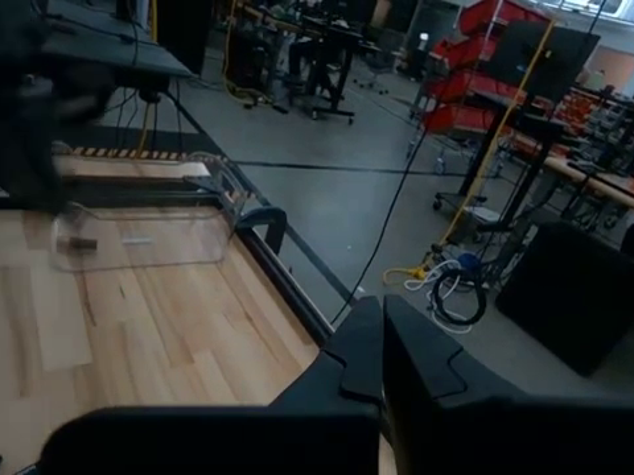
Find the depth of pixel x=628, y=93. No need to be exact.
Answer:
The camera is 403 centimeters from pixel x=628, y=93.
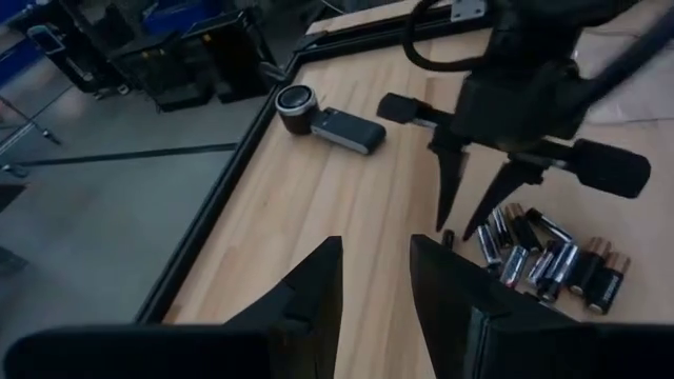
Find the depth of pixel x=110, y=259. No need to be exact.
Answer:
The camera is 179 centimeters from pixel x=110, y=259.
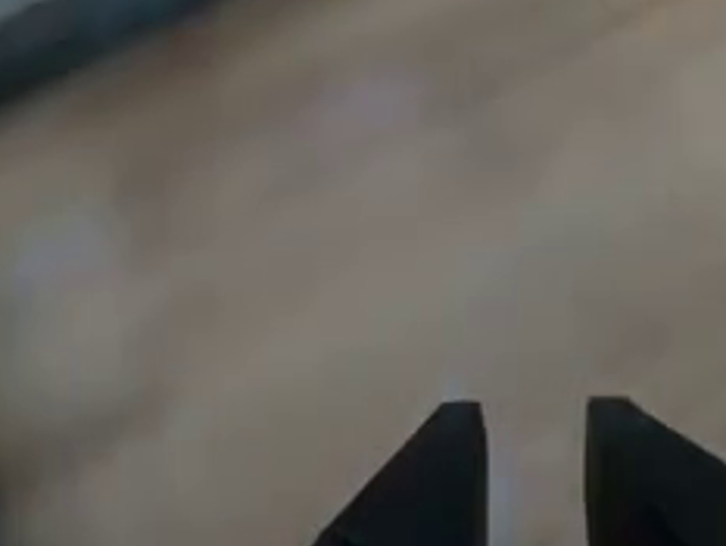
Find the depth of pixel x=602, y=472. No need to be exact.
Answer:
The camera is 9 centimeters from pixel x=602, y=472.
